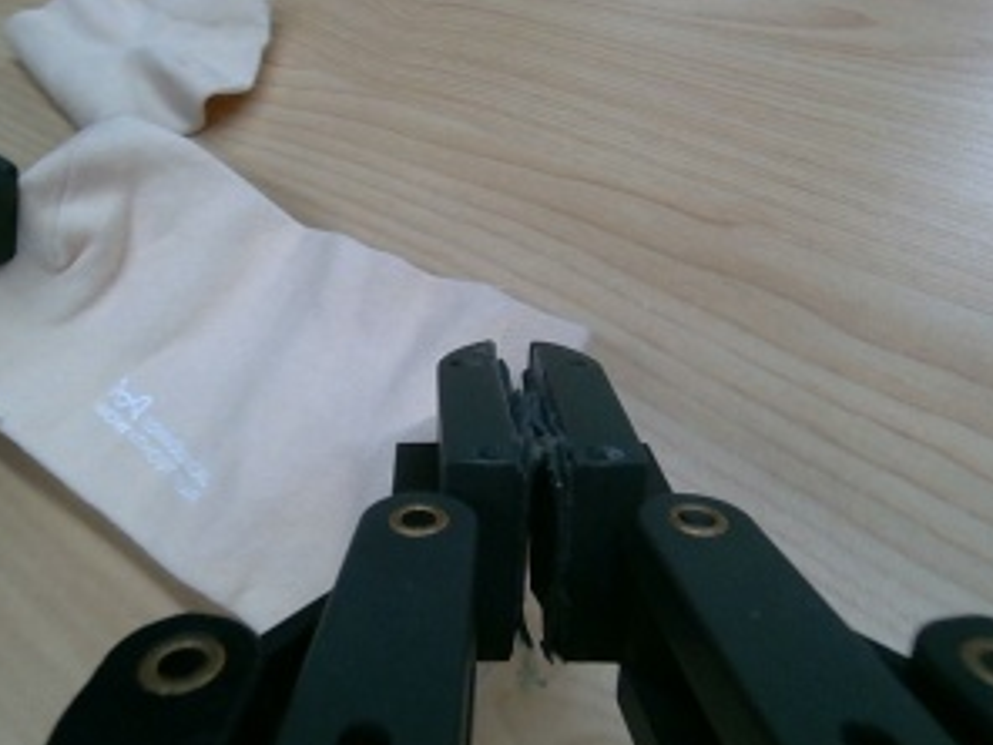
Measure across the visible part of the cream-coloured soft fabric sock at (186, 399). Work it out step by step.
Physical span ≈ 8.3 cm
Edge pixels: (98, 507), (325, 233)
Span in pixels = √((325 − 98)² + (507 − 233)²) = 356 px
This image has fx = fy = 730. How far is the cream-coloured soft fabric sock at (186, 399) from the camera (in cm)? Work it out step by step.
Distance from the camera = focal length × physical span / span in pixels = 730 × 8.3 / 356 = 17.0 cm
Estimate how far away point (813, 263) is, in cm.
17.8
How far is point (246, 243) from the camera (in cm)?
18.4
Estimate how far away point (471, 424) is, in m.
0.085
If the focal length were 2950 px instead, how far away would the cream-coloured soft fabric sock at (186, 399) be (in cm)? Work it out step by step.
Distance from the camera = focal length × physical span / span in pixels = 2950 × 8.3 / 356 = 68.8 cm
